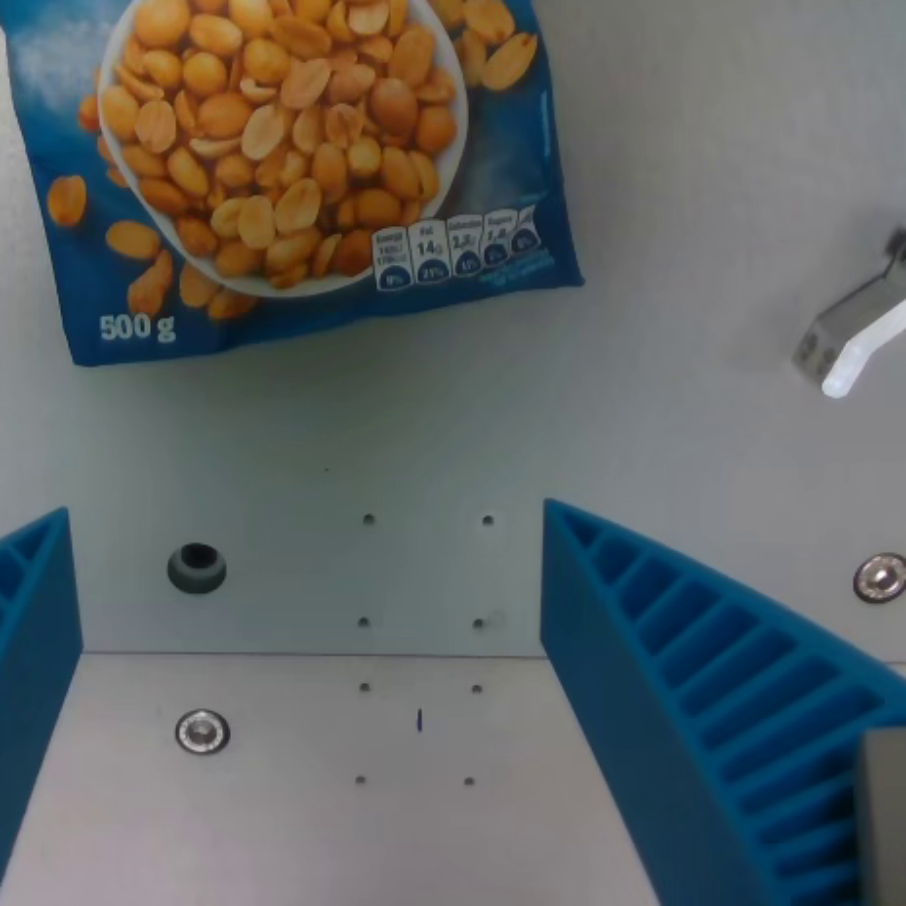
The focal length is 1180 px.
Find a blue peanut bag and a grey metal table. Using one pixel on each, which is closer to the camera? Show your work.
Blue peanut bag: at (280, 135), depth ≈ 29.0 cm
Grey metal table: at (682, 389), depth ≈ 34.4 cm
Comparison: 29.0 < 34.4
Closer to the camera: blue peanut bag
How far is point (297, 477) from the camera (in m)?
0.35
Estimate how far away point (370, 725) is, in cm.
39.1
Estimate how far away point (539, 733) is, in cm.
39.3
